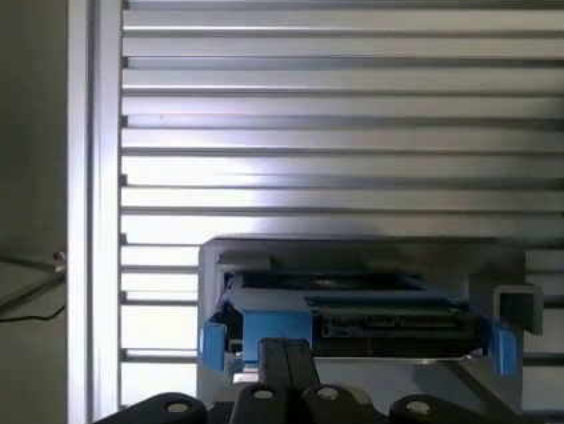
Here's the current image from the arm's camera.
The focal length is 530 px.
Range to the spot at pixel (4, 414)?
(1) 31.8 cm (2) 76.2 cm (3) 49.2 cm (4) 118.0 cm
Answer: 4
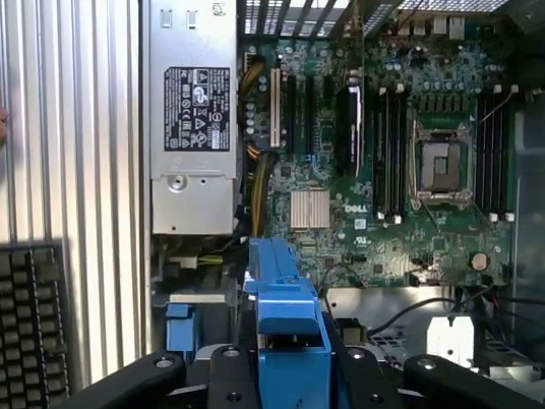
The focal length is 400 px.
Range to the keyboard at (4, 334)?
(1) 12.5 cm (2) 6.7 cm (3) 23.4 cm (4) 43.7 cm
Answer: 4
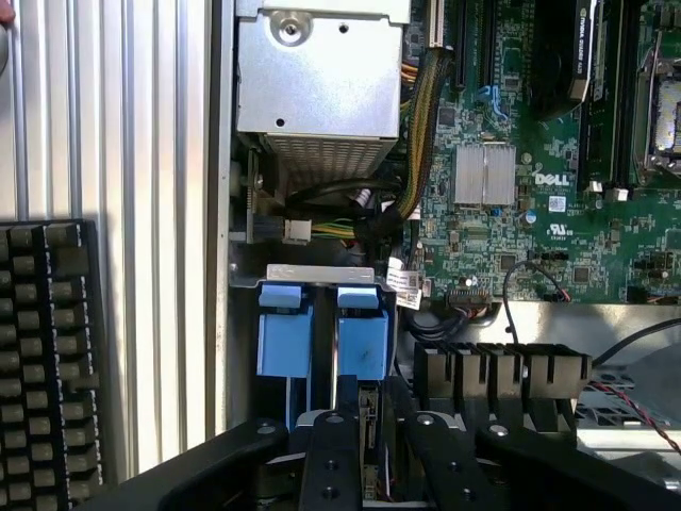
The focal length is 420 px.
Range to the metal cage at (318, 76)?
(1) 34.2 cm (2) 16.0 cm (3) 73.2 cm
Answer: 2
